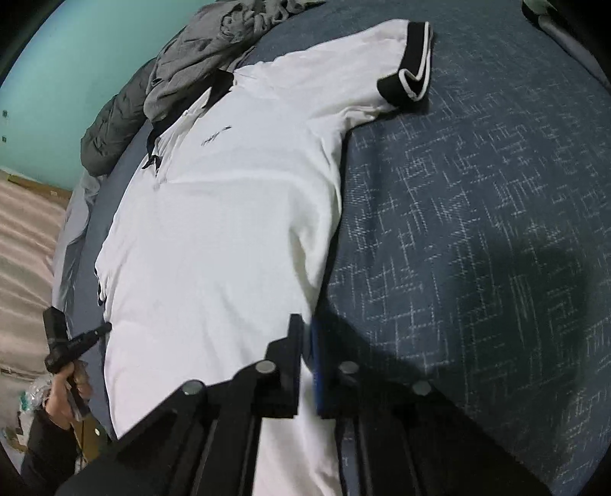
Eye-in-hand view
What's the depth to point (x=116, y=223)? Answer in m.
0.372 metres
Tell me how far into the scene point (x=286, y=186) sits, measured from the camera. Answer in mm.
153 millimetres
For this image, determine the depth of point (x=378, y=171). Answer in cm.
13.0 centimetres
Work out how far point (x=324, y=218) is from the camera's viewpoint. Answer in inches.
5.3 inches
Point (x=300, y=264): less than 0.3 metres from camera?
yes
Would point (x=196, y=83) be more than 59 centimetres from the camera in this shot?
no
